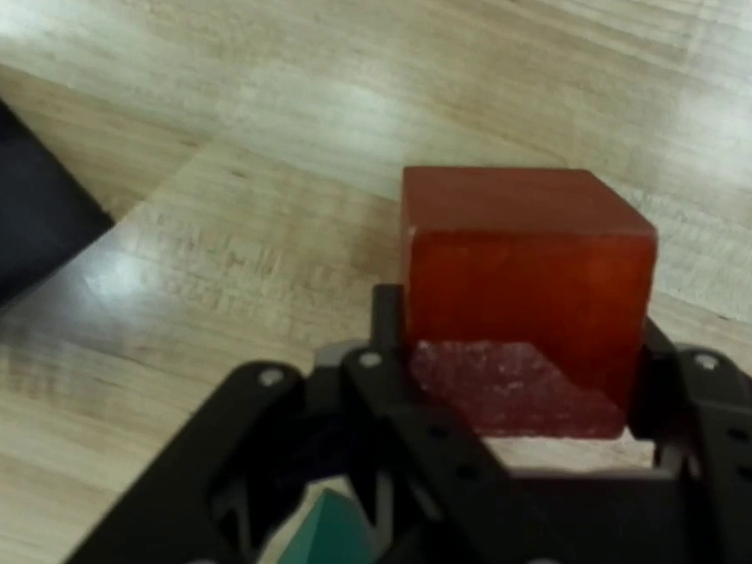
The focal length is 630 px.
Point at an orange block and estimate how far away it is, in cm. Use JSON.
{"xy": [528, 248], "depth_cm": 12.1}
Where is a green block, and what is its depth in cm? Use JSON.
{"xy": [338, 537], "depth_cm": 19.7}
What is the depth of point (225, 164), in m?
0.17
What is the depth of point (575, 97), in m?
0.17
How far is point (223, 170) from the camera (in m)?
0.18
